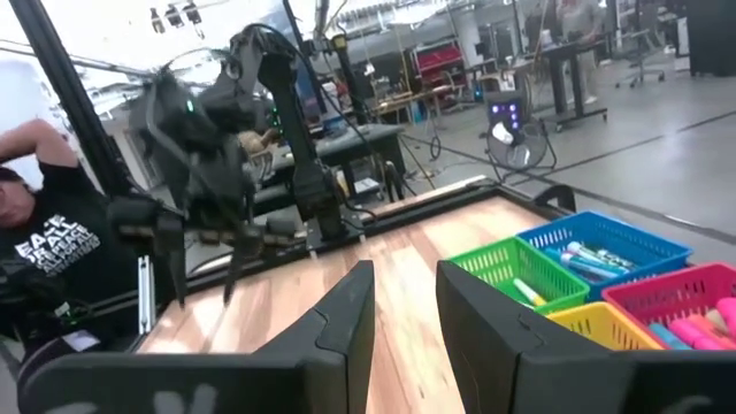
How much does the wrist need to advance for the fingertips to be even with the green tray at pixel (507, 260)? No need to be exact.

roughly 34 cm

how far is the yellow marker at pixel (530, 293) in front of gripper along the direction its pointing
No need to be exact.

roughly 28 cm

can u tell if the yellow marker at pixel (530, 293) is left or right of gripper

right

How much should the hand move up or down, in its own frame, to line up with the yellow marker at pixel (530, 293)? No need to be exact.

19 cm down

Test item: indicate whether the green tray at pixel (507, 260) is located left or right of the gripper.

right

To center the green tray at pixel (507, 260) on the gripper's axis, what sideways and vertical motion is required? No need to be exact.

17 cm right / 18 cm down

